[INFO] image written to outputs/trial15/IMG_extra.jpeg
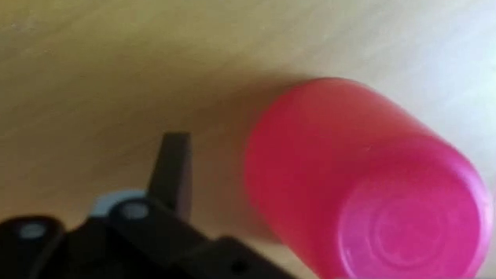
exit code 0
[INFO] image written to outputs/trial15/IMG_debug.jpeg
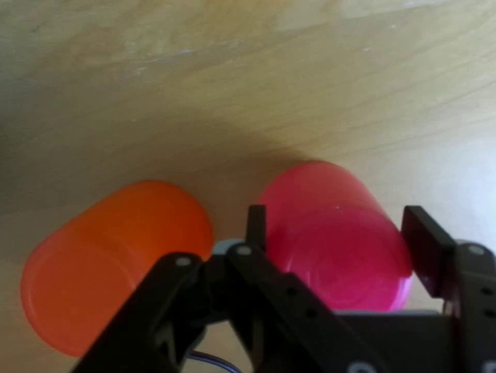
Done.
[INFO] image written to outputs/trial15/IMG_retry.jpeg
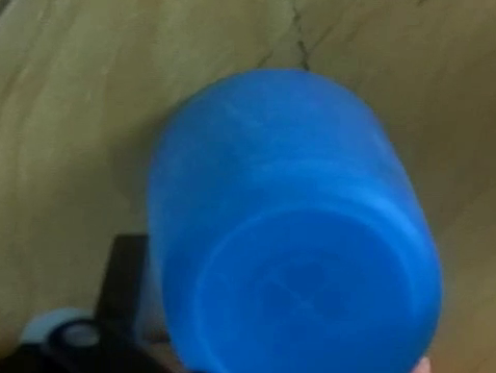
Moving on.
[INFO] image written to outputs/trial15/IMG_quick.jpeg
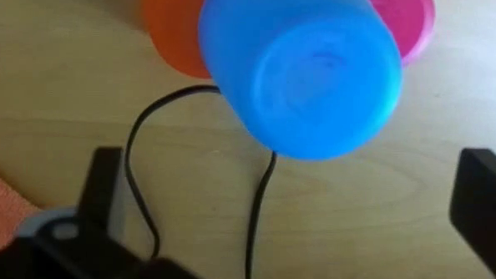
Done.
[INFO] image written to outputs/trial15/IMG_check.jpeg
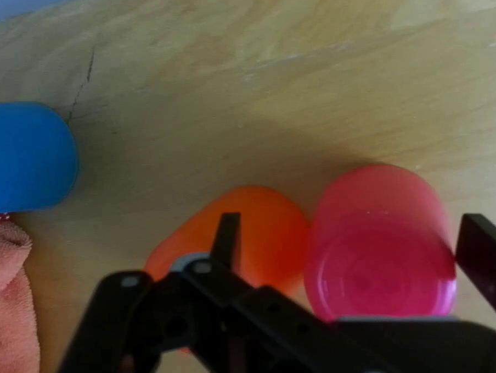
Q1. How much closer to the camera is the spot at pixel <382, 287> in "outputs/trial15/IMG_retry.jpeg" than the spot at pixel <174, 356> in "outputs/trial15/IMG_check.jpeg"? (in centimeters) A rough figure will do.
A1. 13cm.

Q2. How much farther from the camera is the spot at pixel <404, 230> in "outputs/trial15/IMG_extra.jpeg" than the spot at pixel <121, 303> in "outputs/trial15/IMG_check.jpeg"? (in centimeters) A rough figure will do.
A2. 7cm.

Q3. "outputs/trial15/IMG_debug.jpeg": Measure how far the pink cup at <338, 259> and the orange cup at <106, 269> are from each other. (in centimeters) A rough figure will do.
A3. 9cm.

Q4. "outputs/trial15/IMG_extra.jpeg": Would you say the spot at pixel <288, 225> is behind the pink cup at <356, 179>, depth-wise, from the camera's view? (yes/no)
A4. Yes.

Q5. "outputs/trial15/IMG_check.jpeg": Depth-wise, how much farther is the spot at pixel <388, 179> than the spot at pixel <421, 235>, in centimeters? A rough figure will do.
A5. 5cm.

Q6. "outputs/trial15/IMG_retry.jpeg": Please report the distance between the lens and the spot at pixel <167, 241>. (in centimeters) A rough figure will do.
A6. 16cm.

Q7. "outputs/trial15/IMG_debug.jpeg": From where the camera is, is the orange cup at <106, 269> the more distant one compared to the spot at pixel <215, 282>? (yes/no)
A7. Yes.

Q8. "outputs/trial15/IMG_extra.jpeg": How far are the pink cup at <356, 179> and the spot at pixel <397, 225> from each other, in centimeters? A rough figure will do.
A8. 2cm.

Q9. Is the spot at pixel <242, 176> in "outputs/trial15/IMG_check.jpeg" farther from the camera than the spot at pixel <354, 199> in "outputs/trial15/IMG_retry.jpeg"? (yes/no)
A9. Yes.

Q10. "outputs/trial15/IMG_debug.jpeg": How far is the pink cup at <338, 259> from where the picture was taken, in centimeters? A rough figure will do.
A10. 14cm.

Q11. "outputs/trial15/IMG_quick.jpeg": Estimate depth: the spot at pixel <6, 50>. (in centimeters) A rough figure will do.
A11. 36cm.

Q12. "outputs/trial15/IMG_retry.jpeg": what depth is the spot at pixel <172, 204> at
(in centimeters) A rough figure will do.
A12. 17cm.

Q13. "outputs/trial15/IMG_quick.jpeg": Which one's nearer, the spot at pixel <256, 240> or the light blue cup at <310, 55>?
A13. The light blue cup at <310, 55>.

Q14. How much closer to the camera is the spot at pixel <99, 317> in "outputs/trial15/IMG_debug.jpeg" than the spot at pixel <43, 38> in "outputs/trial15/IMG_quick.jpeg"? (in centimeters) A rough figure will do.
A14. 20cm.

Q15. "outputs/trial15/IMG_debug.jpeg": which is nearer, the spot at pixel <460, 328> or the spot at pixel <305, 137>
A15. The spot at pixel <460, 328>.

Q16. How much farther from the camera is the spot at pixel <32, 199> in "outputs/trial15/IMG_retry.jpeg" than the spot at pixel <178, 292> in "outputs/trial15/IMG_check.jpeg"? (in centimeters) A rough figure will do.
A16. 12cm.

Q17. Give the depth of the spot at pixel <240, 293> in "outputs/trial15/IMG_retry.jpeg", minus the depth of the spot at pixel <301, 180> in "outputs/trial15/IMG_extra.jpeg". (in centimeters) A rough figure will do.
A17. -4cm.

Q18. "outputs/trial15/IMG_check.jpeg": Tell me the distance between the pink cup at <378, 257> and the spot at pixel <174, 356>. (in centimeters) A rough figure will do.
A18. 19cm.

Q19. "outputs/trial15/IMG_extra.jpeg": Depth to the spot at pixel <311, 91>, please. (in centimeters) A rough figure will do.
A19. 23cm.

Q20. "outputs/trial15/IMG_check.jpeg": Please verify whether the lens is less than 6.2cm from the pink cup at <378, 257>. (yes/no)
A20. No.

